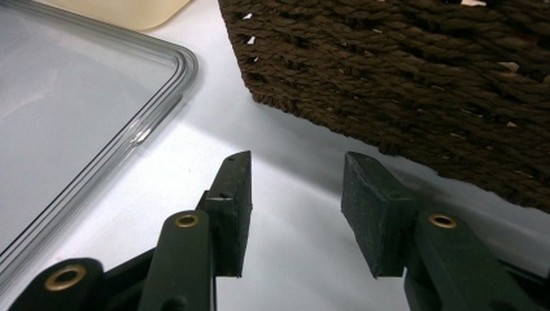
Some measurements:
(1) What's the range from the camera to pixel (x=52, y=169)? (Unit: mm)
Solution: That's 155 mm.
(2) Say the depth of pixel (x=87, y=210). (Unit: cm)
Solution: Approximately 13.9 cm.
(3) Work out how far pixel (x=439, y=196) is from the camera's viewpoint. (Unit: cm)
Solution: 12.3 cm or so.
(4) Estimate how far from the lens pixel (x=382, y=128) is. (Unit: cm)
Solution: About 12.5 cm from the camera.
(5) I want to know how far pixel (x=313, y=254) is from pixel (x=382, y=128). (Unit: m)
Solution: Looks like 0.062 m.
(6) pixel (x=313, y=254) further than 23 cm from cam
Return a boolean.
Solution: False
